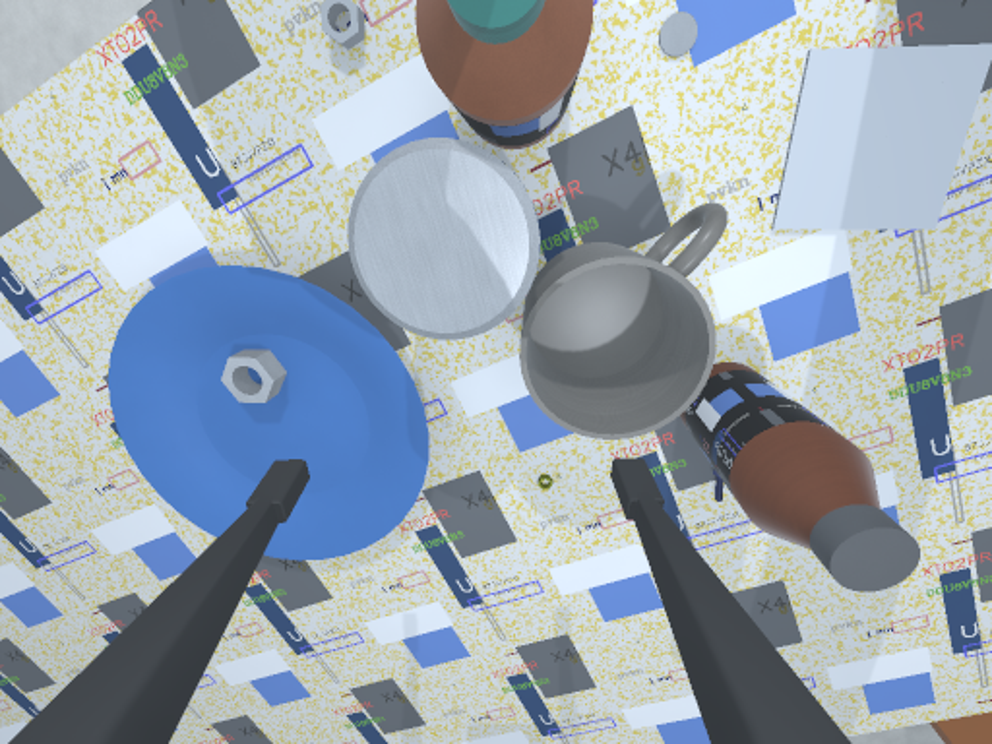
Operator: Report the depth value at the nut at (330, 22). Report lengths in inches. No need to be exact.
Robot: 9 inches
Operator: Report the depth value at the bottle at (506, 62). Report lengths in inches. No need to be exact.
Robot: 6 inches
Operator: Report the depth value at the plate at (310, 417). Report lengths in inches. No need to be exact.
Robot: 12 inches
